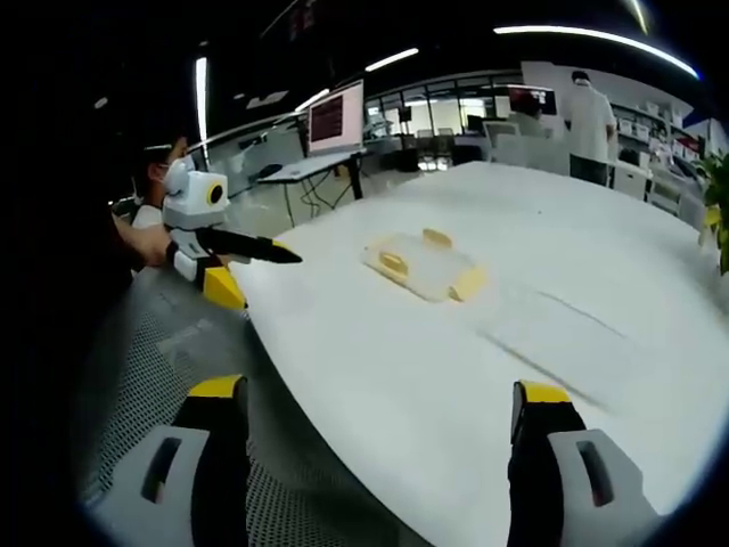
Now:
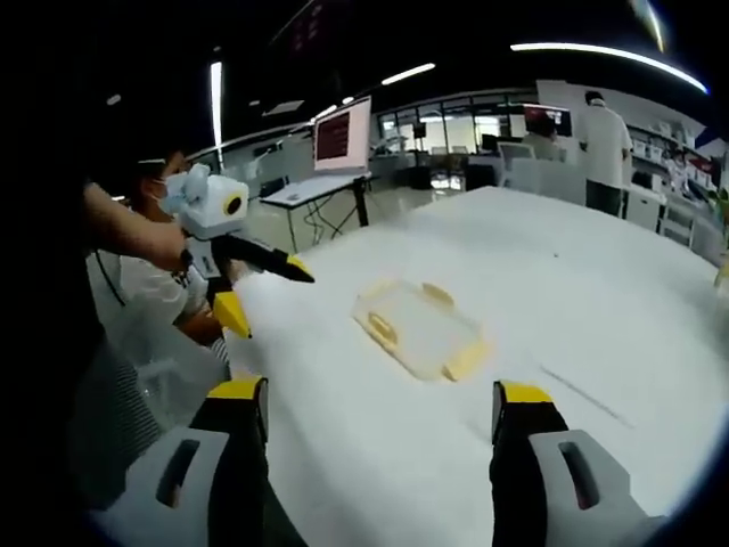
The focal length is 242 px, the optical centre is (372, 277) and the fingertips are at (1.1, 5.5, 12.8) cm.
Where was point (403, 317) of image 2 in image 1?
[410, 255]
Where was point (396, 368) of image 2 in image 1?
[407, 295]
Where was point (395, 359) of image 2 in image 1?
[405, 288]
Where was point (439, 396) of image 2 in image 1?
[447, 313]
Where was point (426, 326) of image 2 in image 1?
[430, 263]
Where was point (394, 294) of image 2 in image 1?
[399, 242]
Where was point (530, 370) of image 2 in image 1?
[528, 295]
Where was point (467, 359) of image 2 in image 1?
[470, 285]
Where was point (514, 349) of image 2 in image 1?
[510, 278]
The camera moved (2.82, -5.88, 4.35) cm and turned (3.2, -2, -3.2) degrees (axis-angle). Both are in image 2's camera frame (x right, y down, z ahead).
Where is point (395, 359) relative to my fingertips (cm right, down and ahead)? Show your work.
Match in image 1: (405, 288)
Lens distortion: small
With the camera's turn undone = (405, 288) rotated by (-3.2, 2, 3.2) degrees = (413, 304)
Parallax in y = 304 - 359 = -55 px
Pixels from centre = 304 - 277 = 27 px
Depth = (focal length * move down - pixels from centre * move ahead) / parallax = (242 * (-5.88) - 27 * 4.35) / (-55) = (-1422.96 - 117.45) / (-55) = -1540.41 / (-55) = 28.0 cm
Right of the camera ≈ 2.8 cm
Down from the camera ≈ 10.0 cm
Offset = (right, down, depth) - fingertips = (2.8, 10.0, 28.0) - (1.1, 5.5, 12.8) = (1.7, 4.5, 15.2) cm
If I closed now, would that point be between the fingertips? no
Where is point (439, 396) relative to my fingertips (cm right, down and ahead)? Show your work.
Match in image 1: (447, 313)
Lens distortion: too large to triangulate
Depth ≈ 21.7 cm
Right of the camera ≈ 6.7 cm
Down from the camera ≈ 12.0 cm
Offset = (right, down, depth) - fingertips = (6.7, 12.0, 21.7) - (1.1, 5.5, 12.8) = (5.6, 6.5, 8.9) cm
If I closed now, would that point be between the fingertips? no
